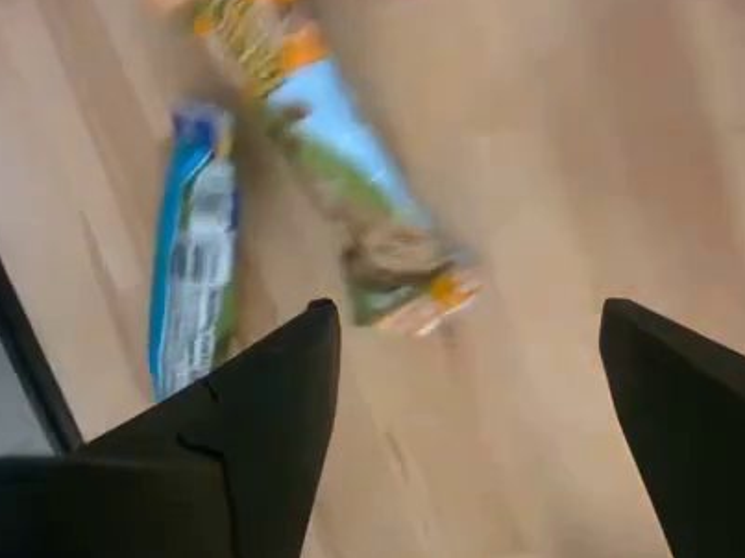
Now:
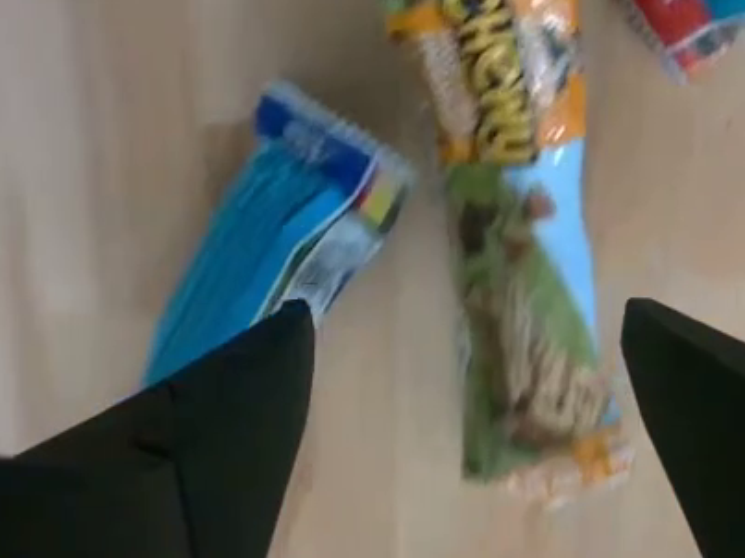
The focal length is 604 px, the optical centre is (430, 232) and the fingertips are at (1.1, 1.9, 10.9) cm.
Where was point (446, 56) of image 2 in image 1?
[219, 42]
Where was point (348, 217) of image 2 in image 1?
[213, 160]
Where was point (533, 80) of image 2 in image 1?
[268, 33]
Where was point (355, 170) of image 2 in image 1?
[207, 133]
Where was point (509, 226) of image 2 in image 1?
[284, 131]
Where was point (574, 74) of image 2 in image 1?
[304, 21]
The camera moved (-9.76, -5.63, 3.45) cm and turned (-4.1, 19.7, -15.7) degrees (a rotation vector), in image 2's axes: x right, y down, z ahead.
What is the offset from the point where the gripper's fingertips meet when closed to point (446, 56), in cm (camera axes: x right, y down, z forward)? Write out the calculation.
In image 1: (219, 42)
Lens distortion: small
Without the rotation = (219, 42) rotated by (4.1, -19.7, 15.7) degrees = (20, -144)
Parallax in x = 20 - 446 = -426 px
Pixels from centre = 20 - 430 = -410 px
Depth = (focal length · move right - pixels from centre · move ahead) / parallax = (604 · (-9.76) - (-410) · 3.45) / (-426) = (-5895.04 - (-1414.5)) / (-426) = -4480.54 / (-426) = 10.5 cm
Right of the camera = (x - centre x) · depth / focal length = (446 - 430) · 10.5 / 604 = 0.3 cm
Down from the camera = (y - centre y) · depth / focal length = (56 - 232) · 10.5 / 604 = -3.1 cm
From the fingertips = (right, down, depth) - fingertips = (0.3, -3.1, 10.5) - (1.1, 1.9, 10.9) = (-0.8, -5.0, -0.4) cm
If I closed now, would that point be between the fingertips? no
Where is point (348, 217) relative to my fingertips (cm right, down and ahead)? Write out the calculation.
In image 1: (213, 160)
Lens distortion: small
Without the rotation = (213, 160) rotated by (4.1, -19.7, 15.7) degrees = (-27, -6)
Parallax in x = -27 - 348 = -375 px
Pixels from centre = -27 - 430 = -457 px
Depth = (focal length · move right - pixels from centre · move ahead) / parallax = (604 · (-9.76) - (-457) · 3.45) / (-375) = (-5895.04 - (-1576.65)) / (-375) = -4318.39 / (-375) = 11.5 cm
Right of the camera = (x - centre x) · depth / focal length = (348 - 430) · 11.5 / 604 = -1.6 cm
Down from the camera = (y - centre y) · depth / focal length = (217 - 232) · 11.5 / 604 = -0.3 cm
From the fingertips = (right, down, depth) - fingertips = (-1.6, -0.3, 11.5) - (1.1, 1.9, 10.9) = (-2.7, -2.2, 0.6) cm
If I closed now, would that point be between the fingertips? maybe
